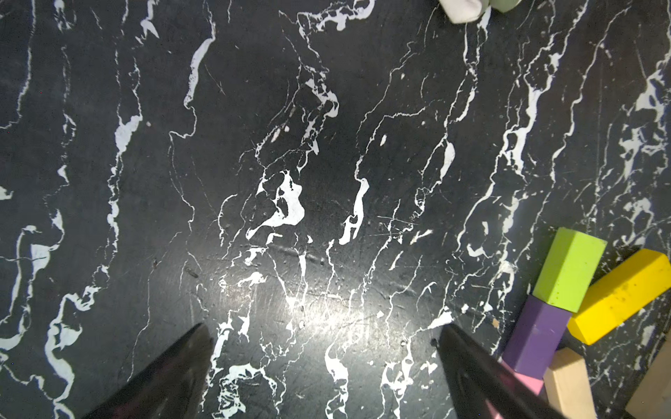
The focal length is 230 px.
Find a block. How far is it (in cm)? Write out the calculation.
Location: (576, 249)
Edges: (554, 305), (583, 233)
Size in the image = sqrt((583 - 554)^2 + (305 - 233)^2) = 78 px
True size ≈ 6.0 cm
Distance from the camera = focal length * true size / size in the image = 230 * 6.0 / 78 = 17.7 cm
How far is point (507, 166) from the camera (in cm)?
19.1
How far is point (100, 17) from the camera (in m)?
0.16
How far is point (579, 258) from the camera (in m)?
0.19
